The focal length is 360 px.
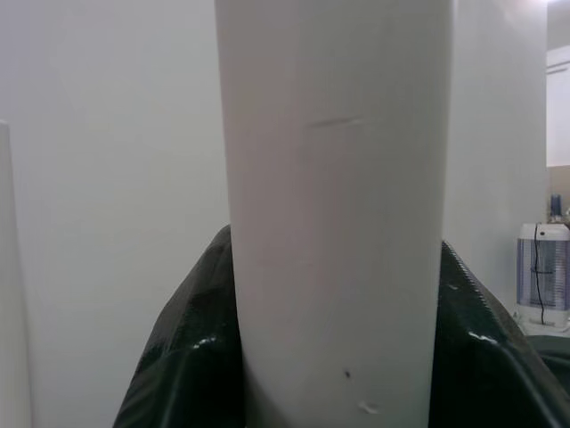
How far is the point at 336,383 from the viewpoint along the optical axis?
0.181 ft

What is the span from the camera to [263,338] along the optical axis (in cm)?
5.8

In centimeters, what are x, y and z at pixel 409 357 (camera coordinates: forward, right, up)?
(5.7, 1.9, -2.3)

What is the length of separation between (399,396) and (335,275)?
0.02 metres

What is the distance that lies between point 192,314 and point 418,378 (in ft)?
0.12

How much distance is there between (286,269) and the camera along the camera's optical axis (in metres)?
0.06

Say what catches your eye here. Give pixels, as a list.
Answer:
- upright smooth round leg (333, 214)

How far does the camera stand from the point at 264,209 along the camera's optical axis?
0.185 feet

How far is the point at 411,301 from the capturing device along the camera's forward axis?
0.06m

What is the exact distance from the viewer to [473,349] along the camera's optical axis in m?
0.05

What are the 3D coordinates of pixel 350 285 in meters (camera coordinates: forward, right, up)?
(0.054, 0.009, -0.011)

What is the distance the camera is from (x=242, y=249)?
0.196 ft

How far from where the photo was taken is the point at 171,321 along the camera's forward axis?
0.192ft

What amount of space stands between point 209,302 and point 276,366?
0.049ft
